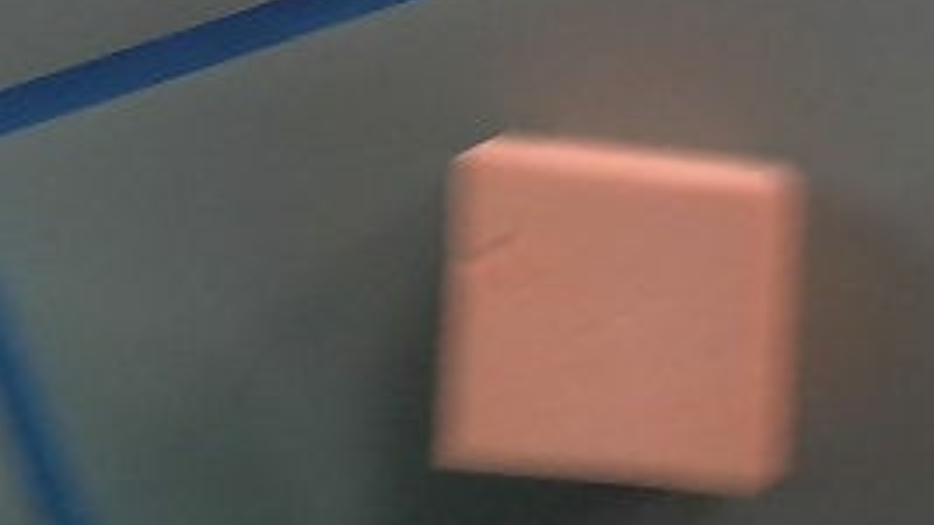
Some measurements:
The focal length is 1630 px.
the orange cube_width (metres)	0.067
distance camera to the orange cube (metres)	0.310
